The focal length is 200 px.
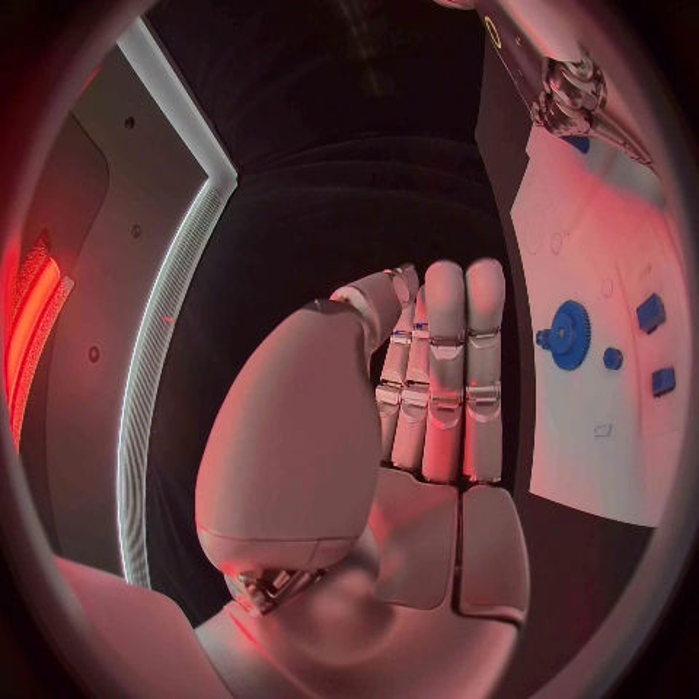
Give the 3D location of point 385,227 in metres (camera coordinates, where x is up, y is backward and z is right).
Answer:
(0.363, -0.674, 0.124)

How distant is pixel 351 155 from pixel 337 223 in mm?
460

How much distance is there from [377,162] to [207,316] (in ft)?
3.64

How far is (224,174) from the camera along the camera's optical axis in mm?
1256

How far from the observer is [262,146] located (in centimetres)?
115.4

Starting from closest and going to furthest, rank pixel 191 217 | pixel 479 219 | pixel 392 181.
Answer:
pixel 479 219
pixel 392 181
pixel 191 217

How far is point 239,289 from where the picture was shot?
0.87 m

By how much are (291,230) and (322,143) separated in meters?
0.69

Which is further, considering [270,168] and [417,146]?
[270,168]

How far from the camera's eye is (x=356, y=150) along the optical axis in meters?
0.89

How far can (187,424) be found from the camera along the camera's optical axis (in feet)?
2.55

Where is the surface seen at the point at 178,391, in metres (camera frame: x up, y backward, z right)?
(-0.187, -0.854, -0.985)

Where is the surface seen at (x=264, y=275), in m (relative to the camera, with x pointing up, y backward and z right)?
(0.269, -0.821, -0.397)

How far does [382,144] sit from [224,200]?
4.395ft

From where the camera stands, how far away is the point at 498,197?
32.1 centimetres

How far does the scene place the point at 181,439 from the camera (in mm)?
768

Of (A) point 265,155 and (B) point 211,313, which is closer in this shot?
(B) point 211,313

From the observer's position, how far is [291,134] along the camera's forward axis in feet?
3.44

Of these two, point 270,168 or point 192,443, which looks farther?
point 270,168

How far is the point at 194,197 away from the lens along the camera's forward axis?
3.561 ft

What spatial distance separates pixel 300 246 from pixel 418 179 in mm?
563

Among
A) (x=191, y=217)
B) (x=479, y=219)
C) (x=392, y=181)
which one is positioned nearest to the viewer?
(x=479, y=219)

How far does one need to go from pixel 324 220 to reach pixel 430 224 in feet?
1.46
